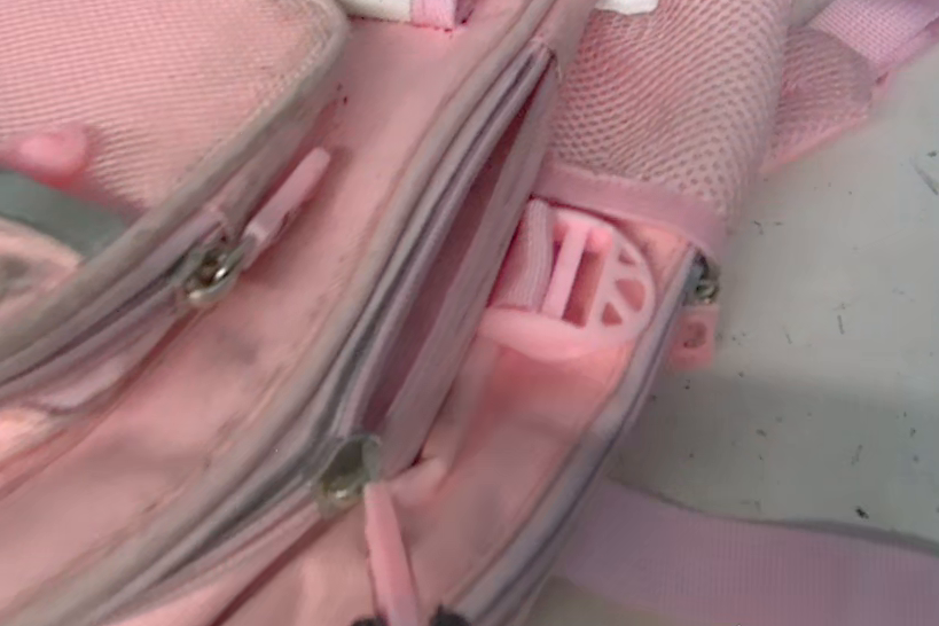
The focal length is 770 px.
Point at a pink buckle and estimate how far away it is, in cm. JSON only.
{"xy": [593, 313], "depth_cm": 16.3}
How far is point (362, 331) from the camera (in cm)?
13.0
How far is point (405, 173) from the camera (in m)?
0.152
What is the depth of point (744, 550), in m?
0.193
